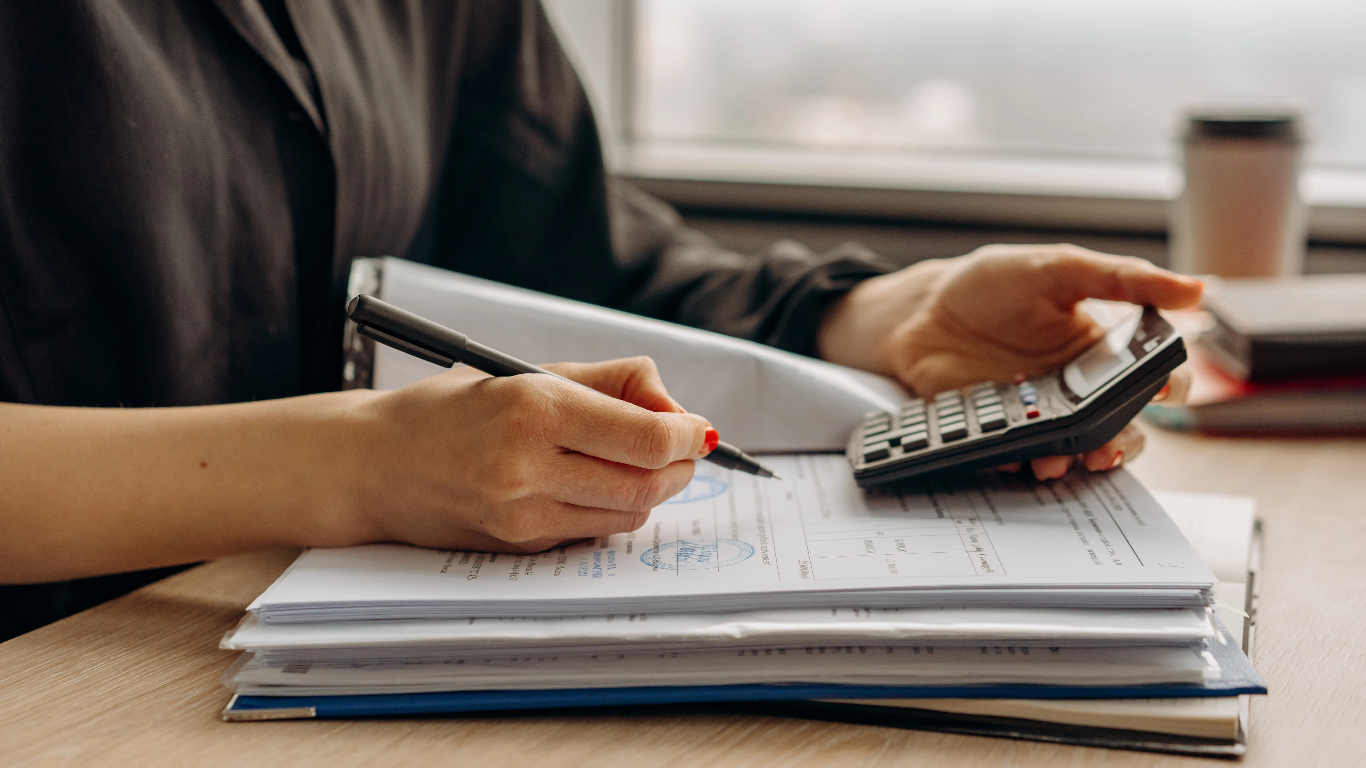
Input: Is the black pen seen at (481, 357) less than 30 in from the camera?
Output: Yep.
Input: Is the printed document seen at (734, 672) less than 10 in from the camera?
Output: Nope.
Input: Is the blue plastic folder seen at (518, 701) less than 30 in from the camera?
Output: Yep.
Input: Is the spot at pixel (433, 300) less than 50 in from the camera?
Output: Yep.
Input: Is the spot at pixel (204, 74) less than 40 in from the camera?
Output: Yep.
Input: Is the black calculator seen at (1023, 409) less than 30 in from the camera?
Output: Yep.
